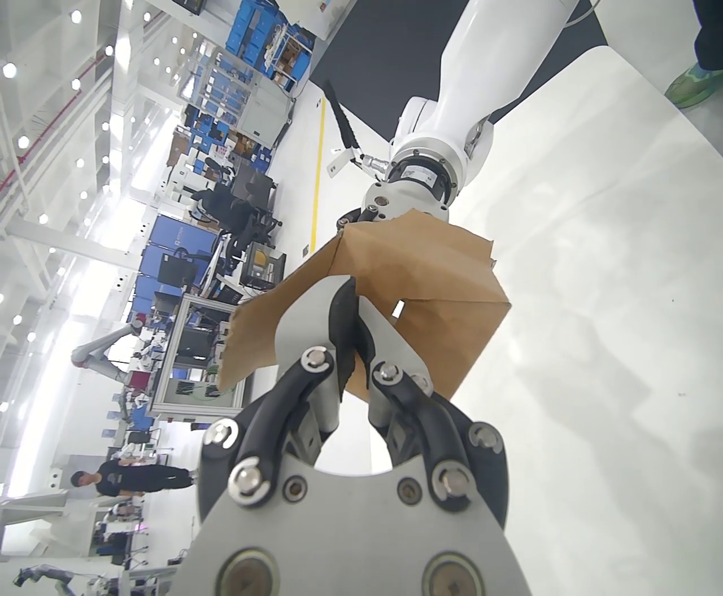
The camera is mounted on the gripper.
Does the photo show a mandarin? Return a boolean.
false
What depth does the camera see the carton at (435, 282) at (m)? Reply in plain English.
I'd estimate 0.13 meters.
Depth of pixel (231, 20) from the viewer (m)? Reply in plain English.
Close to 4.94 meters.
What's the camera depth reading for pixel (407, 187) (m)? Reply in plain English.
I'd say 0.23 meters.
